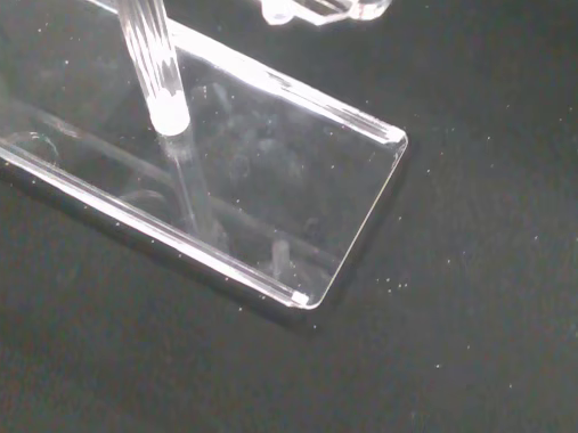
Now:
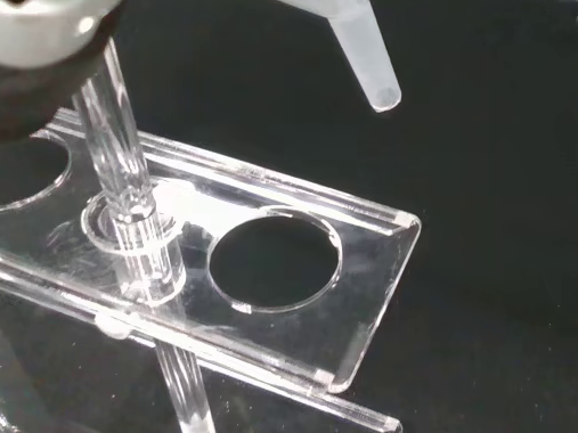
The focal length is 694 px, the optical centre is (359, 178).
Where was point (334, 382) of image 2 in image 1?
[361, 1]
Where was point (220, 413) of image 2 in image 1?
[196, 97]
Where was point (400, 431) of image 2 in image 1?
[405, 143]
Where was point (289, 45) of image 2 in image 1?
out of view
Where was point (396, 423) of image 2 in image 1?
[400, 134]
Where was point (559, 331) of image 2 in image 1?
out of view
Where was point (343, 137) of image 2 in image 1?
out of view
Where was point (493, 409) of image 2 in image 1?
[512, 134]
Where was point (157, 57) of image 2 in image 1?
out of view
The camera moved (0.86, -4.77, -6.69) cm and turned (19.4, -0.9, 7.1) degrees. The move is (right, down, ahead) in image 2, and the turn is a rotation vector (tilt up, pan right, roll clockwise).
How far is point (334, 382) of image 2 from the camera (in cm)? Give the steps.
Match in image 1: (361, 1)
Lens distortion: small
Without the rotation = (361, 1) rotated by (-19.4, 0.9, -7.1) degrees = (365, 240)
Shift in y = 240 - 382 = -142 px
Pixels from centre = 240 - 178 = 62 px
Depth = (focal length × move down - pixels from centre × move ahead) / shift = (694 × (-4.77) - 62 × (-6.69)) / (-142) = (-3310.38 - (-414.78)) / (-142) = -2895.6 / (-142) = 20.4 cm
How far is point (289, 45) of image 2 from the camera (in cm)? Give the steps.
Match in image 1: out of view, so can't triangulate
Estimated depth ≈ 66.5 cm
